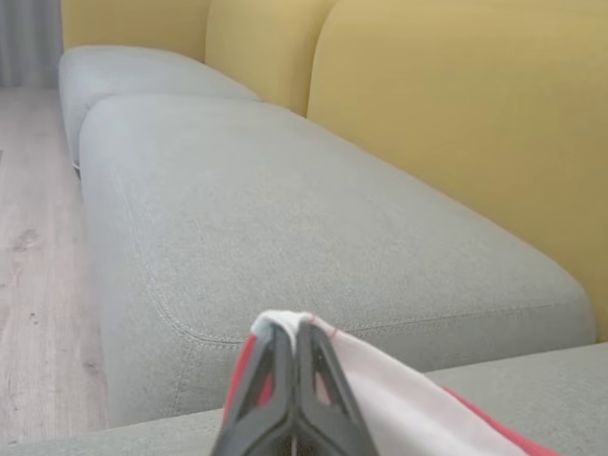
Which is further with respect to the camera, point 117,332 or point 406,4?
point 406,4

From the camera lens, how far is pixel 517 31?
846 mm

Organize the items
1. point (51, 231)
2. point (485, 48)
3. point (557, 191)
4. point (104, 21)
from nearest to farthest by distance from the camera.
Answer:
point (557, 191) < point (485, 48) < point (51, 231) < point (104, 21)

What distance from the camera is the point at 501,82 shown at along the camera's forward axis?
85.8 centimetres

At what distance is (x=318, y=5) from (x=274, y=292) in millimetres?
1266

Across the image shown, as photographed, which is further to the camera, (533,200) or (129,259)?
(533,200)

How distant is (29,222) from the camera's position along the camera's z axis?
1372mm

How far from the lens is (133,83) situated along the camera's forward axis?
4.859 ft

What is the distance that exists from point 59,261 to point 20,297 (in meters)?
0.17

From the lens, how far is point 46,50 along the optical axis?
3056 millimetres

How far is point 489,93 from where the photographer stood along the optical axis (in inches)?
34.72

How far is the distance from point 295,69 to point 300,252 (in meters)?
1.17

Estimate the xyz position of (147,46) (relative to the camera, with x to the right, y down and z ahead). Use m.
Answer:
(-0.716, -0.820, 2.439)

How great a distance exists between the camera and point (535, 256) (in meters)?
0.66

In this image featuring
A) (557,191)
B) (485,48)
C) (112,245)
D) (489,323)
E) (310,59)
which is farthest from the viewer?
(310,59)

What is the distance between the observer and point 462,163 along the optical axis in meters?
0.94

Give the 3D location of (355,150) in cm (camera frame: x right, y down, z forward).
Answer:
(9.9, -14.8, 103.3)

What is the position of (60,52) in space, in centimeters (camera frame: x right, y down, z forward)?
(-142.4, -101.7, 309.2)

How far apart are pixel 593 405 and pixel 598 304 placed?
1.347ft

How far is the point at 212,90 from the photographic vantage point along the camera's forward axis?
4.988ft

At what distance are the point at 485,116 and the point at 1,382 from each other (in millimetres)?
907

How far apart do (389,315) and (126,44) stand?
2.31 meters

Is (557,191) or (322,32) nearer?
(557,191)
